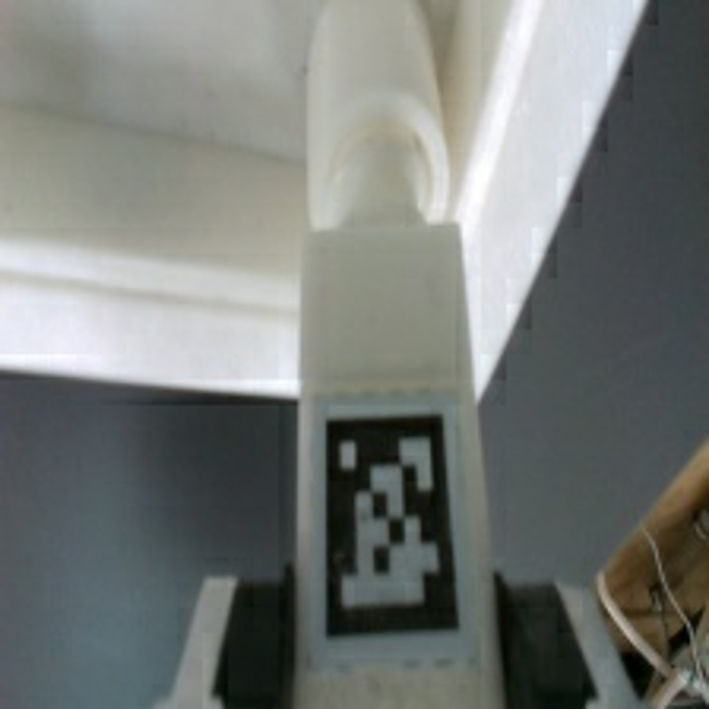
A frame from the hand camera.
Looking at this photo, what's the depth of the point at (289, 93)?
About 5.3 inches.
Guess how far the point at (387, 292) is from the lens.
About 3.3 inches.
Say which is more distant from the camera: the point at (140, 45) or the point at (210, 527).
The point at (210, 527).
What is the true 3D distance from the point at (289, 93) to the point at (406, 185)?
About 2.1 inches.
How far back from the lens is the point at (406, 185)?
About 3.7 inches.
